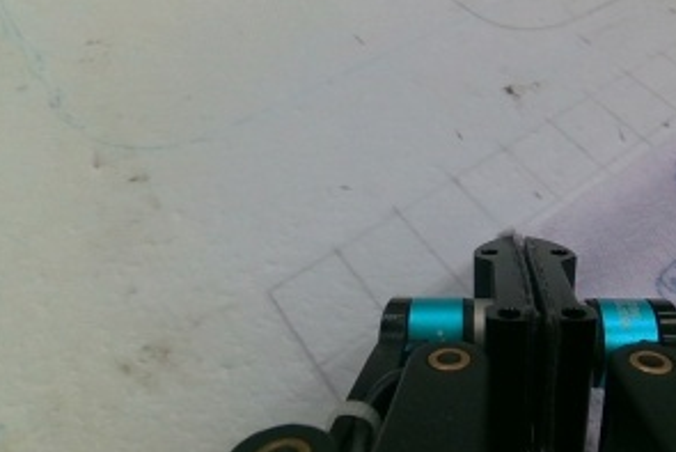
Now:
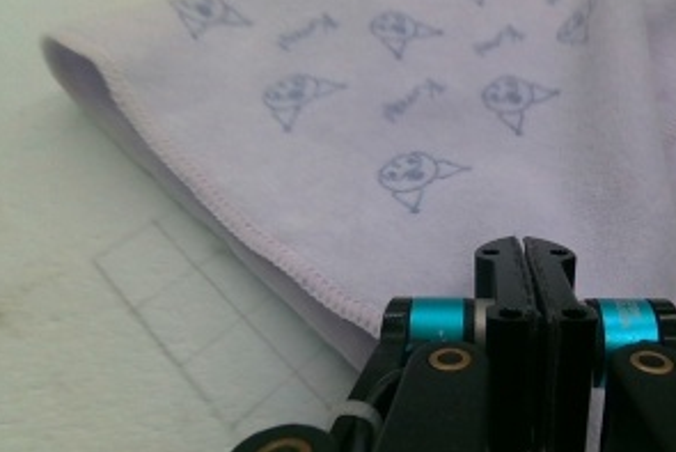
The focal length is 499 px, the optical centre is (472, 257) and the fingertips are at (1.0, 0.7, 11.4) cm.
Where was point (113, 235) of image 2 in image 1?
[290, 262]
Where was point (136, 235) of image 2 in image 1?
[316, 265]
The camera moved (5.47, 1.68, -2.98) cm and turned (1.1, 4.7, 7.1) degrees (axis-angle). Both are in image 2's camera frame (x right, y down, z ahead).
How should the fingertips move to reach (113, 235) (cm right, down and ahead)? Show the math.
Same point in image 1: (290, 262)
Lens distortion: small
Corrected for the turn = (290, 262) rotated by (-1.1, -4.7, -7.1) degrees = (245, 298)
Parallax in x = 245 - 113 = 132 px
Pixels from centre = 245 - 472 = -227 px
Depth = (focal length · move right - pixels from centre · move ahead) / parallax = (499 · 5.47 - (-227) · (-2.98)) / 132 = (2729.53 - 676.46) / 132 = 2053.07 / 132 = 15.6 cm
Right of the camera ≈ -11.4 cm
Down from the camera ≈ -0.7 cm
Offset = (right, down, depth) - fingertips = (-11.4, -0.7, 15.6) - (1.0, 0.7, 11.4) = (-12.4, -1.4, 4.2) cm
Between the fingers? no
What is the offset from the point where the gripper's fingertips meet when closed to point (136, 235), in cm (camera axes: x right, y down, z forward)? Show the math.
Same point in image 1: (316, 265)
Lens distortion: small
Corrected for the turn = (316, 265) rotated by (-1.1, -4.7, -7.1) degrees = (273, 297)
Parallax in x = 273 - 136 = 137 px
Pixels from centre = 273 - 472 = -199 px
Depth = (focal length · move right - pixels from centre · move ahead) / parallax = (499 · 5.47 - (-199) · (-2.98)) / 137 = (2729.53 - 593.02) / 137 = 2136.51 / 137 = 15.6 cm
Right of the camera = (x - centre x) · depth / focal length = (136 - 472) · 15.6 / 499 = -10.5 cm
Down from the camera = (y - centre y) · depth / focal length = (235 - 257) · 15.6 / 499 = -0.7 cm
Offset = (right, down, depth) - fingertips = (-10.5, -0.7, 15.6) - (1.0, 0.7, 11.4) = (-11.5, -1.4, 4.2) cm
Between the fingers? no
